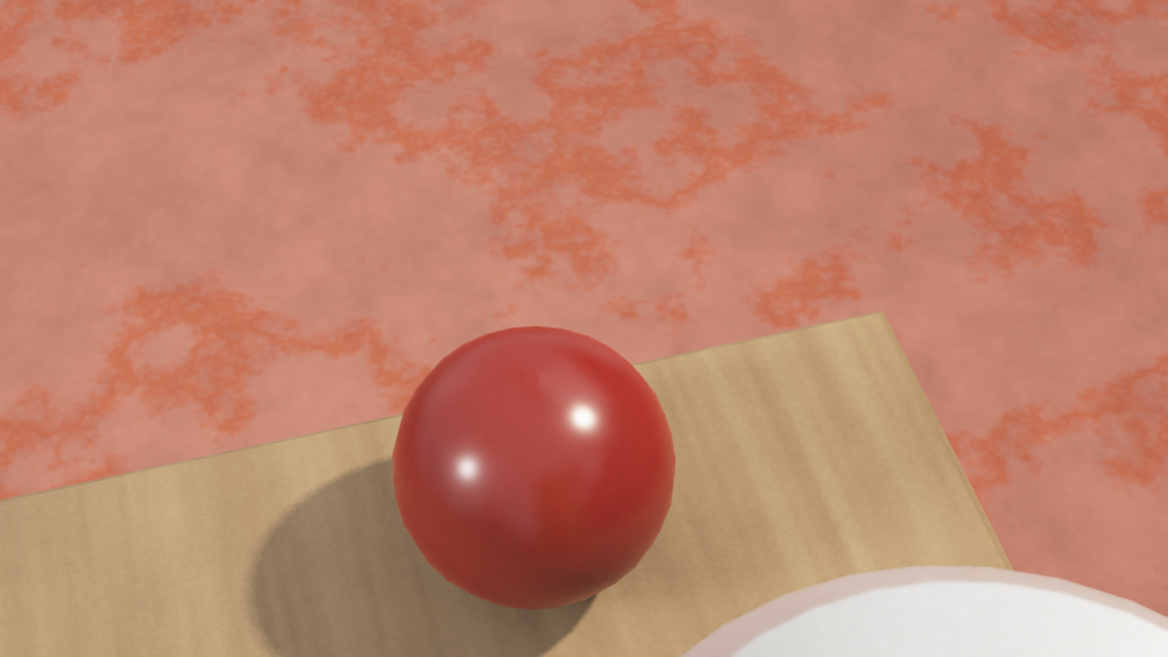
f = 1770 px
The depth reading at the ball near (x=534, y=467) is 25 centimeters.
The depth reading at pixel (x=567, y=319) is 133 centimeters.
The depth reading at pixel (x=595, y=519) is 25 centimeters.
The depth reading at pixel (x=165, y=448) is 125 centimeters.
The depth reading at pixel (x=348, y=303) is 134 centimeters.
